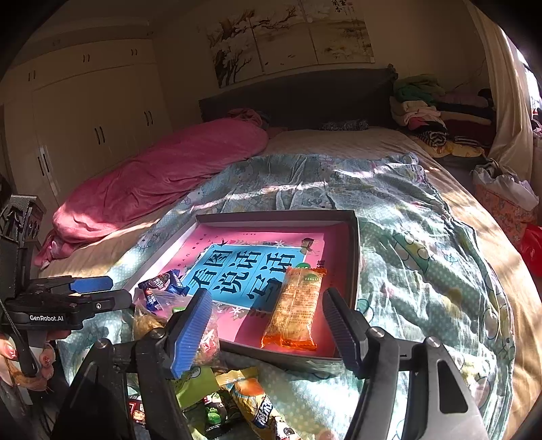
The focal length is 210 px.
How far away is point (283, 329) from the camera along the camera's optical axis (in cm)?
16.3

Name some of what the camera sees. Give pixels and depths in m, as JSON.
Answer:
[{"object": "orange wafer packet", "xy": [298, 305], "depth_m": 0.183}, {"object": "cookie packet", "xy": [159, 288], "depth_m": 0.240}, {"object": "tray", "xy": [356, 257], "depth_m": 0.217}]

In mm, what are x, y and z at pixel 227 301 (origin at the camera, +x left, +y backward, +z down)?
(49, -236, 76)

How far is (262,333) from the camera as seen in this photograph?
19.0 cm

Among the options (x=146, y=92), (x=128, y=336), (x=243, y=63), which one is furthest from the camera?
(x=146, y=92)

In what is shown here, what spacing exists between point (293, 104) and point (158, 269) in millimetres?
2011

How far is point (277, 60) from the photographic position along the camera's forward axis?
1.62 m

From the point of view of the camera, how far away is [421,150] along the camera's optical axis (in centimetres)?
66.6

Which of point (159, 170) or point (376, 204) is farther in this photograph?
point (159, 170)

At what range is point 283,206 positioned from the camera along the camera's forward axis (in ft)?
1.38

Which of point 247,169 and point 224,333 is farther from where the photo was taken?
point 247,169

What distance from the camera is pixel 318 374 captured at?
14.9 centimetres

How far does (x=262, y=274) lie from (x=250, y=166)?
1.660 ft

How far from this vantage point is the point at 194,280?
0.930 ft

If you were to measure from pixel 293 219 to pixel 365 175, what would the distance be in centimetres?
30.4

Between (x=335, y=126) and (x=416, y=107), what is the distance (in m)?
0.73

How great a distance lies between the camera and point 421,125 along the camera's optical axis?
1004 millimetres

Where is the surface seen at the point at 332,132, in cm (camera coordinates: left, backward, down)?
(-46.2, -133.1, -76.4)
